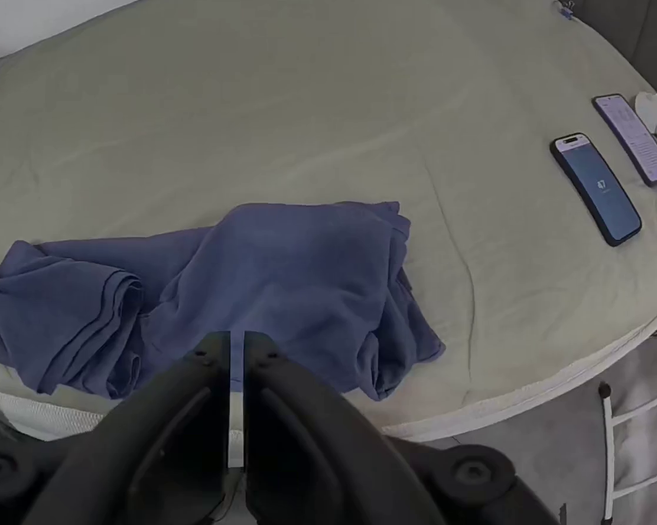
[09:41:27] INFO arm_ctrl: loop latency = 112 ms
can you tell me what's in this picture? a black gripper is reaching toward a crumpled blue-purple cloth on a pale, padded surface, with two phones lying off to the right.
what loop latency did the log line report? 112 ms
How much farther off is point (309, 25) than point (337, 453)? Tell me briefly. Estimated 17.1 inches.
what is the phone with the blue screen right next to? it's next to another phone that has a pale screen.
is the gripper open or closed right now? the gripper looks closed, or very nearly so.
